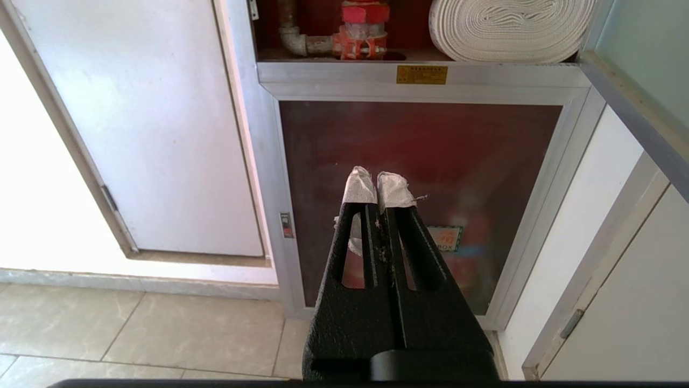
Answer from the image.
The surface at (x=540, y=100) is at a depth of 64 cm.
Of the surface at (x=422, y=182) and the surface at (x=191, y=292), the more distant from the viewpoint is the surface at (x=191, y=292).
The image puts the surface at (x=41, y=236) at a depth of 131 cm.
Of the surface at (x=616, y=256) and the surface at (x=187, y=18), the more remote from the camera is the surface at (x=187, y=18).
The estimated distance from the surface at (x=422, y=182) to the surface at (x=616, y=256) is 40 cm.
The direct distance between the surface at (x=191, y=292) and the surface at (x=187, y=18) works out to 105 cm.
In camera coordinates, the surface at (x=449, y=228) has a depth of 86 cm.
